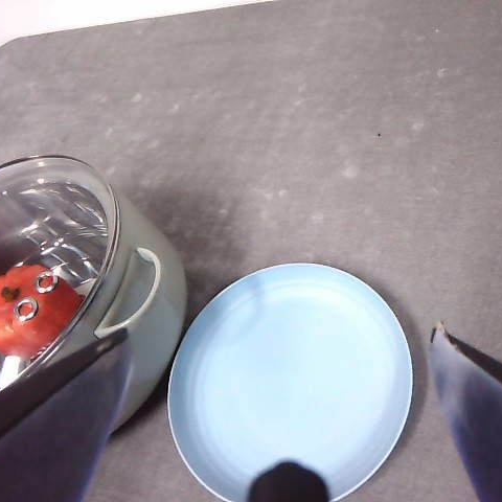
### my fingertips and the pumpkin at x=24, y=312: how far apart?
12.7 inches.

